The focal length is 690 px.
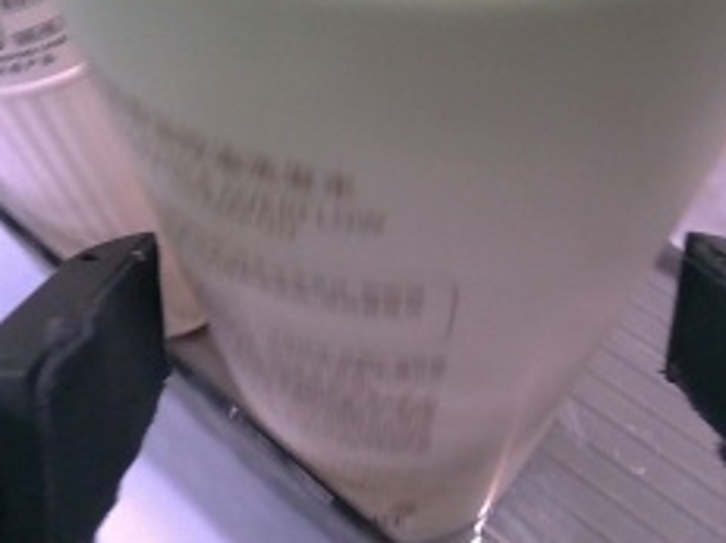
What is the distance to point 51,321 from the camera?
7.3 cm

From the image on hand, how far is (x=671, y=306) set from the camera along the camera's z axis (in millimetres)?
228

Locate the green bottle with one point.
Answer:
(400, 171)

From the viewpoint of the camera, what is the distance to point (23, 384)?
0.065 metres

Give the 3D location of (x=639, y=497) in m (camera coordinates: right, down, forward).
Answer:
(0.079, 0.064, 0.199)

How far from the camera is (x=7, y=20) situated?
11.5 centimetres

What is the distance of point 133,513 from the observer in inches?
7.94

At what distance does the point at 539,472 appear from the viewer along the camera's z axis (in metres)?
0.203

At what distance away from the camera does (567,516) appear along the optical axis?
197 mm

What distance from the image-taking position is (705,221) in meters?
0.224

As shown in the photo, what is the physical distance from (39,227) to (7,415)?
107 millimetres

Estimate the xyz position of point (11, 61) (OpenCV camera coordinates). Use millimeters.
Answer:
(-64, -39, 122)
